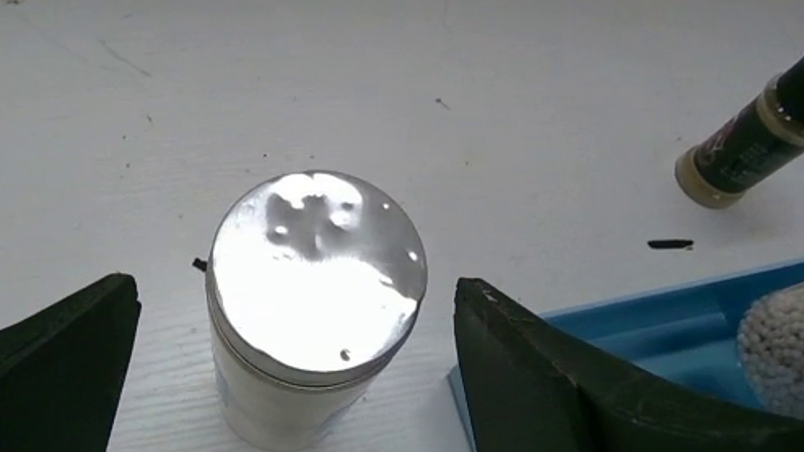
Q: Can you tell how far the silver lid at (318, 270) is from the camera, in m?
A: 0.164 m
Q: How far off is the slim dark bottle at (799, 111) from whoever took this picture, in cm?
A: 30.3 cm
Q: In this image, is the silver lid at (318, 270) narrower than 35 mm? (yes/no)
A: no
